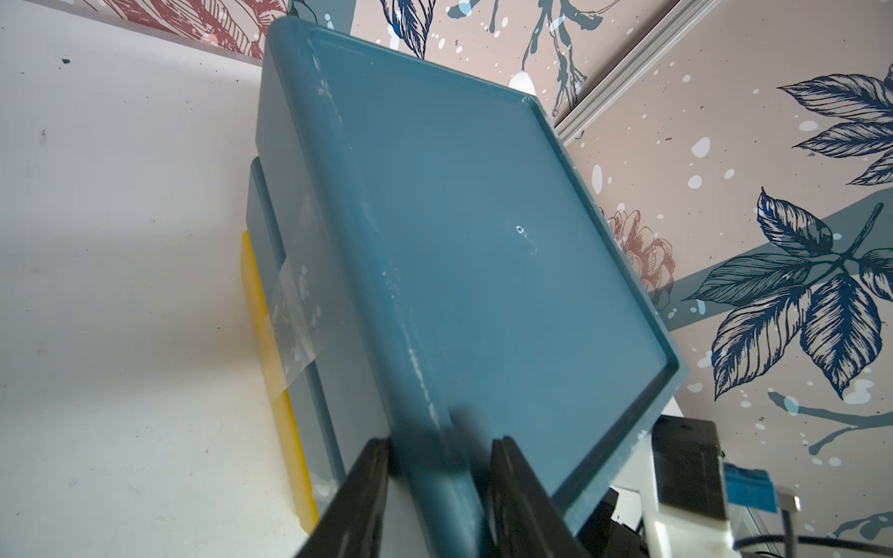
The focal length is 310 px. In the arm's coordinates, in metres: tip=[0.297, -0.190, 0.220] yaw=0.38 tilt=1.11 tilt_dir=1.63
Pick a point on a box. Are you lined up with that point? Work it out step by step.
Box: at (464, 251)
Going straight down, the gripper lands at: (442, 450)
Gap right in the image ≈ 0.009 m
Gap up in the image ≈ 0.070 m
Image right, in the arm's axes = (cos(yaw), sin(yaw)) = (cos(0.38), sin(0.38)) = (0.929, 0.371)
Image up, in the arm's axes = (-sin(yaw), cos(yaw)) = (-0.371, 0.929)
Move = gap right · image right + gap up · image up = 0.009 · (0.929, 0.371) + 0.070 · (-0.371, 0.929) = (-0.018, 0.068) m
Goal = tip + move = (0.297, -0.190) + (-0.018, 0.068) = (0.279, -0.122) m
Length of the move = √((-0.018)² + 0.068²) = 0.070 m
Lined up (within 0.02 m)? 0.070 ≥ 0.02, so no
